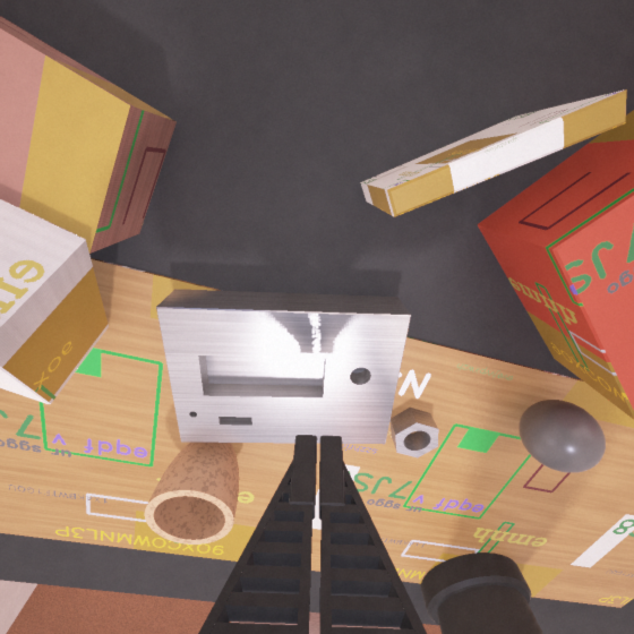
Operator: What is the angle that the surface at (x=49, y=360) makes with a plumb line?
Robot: 0 deg.
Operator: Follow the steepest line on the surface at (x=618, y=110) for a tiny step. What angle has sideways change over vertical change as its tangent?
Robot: 90 deg.
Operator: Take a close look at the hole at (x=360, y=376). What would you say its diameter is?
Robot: 1.1 cm.
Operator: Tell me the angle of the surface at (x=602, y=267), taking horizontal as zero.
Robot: 0 deg.
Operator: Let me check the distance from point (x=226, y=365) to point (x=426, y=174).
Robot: 12.5 cm.
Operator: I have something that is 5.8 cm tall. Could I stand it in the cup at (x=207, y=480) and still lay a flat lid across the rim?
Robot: No.
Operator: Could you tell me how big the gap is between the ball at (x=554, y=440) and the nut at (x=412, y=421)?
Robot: 4.8 cm.
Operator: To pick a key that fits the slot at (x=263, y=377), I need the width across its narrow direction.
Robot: 2.4 cm.
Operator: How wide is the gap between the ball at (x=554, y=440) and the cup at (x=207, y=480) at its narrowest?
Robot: 17.0 cm.
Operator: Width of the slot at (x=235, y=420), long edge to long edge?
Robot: 0.6 cm.
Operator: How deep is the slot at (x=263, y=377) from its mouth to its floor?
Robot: 1.0 cm.
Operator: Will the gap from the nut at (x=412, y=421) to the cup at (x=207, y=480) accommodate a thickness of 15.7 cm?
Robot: No.
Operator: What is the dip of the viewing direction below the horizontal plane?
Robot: 64 deg.
